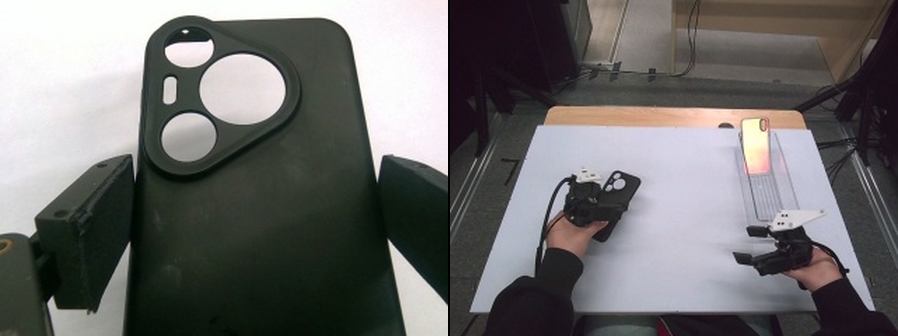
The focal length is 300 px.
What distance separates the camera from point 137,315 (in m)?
0.073

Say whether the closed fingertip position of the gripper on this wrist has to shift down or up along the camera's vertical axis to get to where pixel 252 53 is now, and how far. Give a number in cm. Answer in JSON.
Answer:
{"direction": "up", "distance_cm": 4.3}

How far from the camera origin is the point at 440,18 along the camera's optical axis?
248 millimetres

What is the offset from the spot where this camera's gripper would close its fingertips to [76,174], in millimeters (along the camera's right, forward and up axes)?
(-83, 37, 3)

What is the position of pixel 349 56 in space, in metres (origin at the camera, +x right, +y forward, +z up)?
(0.041, 0.098, 0.036)

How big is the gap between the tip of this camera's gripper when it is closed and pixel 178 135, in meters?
0.069

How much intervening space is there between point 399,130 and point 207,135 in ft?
0.396

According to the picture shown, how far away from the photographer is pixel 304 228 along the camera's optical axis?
77mm

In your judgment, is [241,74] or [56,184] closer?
[56,184]

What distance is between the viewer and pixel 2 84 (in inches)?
6.57

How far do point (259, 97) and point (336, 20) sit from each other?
0.105 metres

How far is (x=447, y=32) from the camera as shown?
9.48 inches

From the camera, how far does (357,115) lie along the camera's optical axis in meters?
0.090

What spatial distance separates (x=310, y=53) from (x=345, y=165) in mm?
39

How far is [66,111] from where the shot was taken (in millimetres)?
164

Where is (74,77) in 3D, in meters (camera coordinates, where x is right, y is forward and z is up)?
(-0.087, 0.175, 0.053)

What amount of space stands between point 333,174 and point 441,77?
0.641 feet

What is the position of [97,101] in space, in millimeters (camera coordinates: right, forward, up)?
(-71, 170, 37)

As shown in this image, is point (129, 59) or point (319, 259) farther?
point (129, 59)

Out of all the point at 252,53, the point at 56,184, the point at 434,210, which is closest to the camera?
the point at 434,210

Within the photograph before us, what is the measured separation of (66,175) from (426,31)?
10.96 inches

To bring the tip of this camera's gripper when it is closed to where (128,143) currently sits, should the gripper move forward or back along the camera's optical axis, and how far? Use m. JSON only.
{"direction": "forward", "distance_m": 0.048}

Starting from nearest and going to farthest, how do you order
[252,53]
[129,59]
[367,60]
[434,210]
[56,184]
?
1. [434,210]
2. [252,53]
3. [56,184]
4. [129,59]
5. [367,60]

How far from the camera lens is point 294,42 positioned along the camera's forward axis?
0.100m

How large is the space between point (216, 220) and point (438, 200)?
2.09 inches

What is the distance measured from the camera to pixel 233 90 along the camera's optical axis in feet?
0.610
